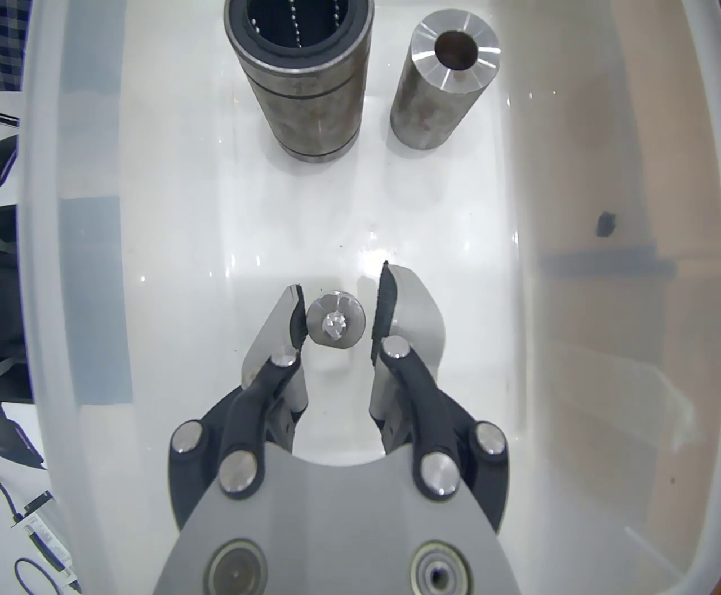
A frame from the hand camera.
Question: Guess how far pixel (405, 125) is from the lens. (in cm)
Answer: 13.8

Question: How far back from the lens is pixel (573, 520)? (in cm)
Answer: 12.9

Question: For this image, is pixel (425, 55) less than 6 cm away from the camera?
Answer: Nope.

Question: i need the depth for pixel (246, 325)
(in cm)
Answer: 15.7

